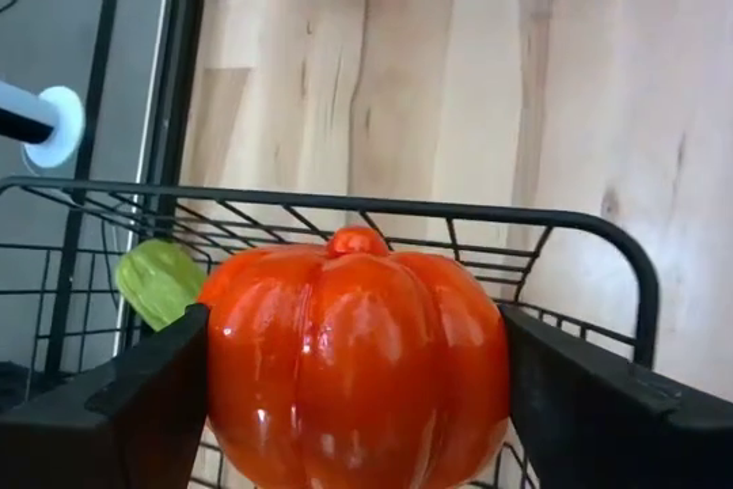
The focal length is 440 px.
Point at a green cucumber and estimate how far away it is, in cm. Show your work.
Pixel: (160, 277)
Edge pixels: (131, 305), (187, 252)
Size in the image = sqrt((187 - 131)**2 + (305 - 252)**2) = 77 px
Actual size ~ 4.5 cm
Distance from the camera = focal length * actual size / size in the image = 440 * 4.5 / 77 = 25.7 cm
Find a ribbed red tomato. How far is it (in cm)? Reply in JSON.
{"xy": [352, 360], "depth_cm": 7.8}
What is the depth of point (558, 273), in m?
0.23
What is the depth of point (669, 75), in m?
0.22
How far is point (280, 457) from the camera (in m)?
0.08
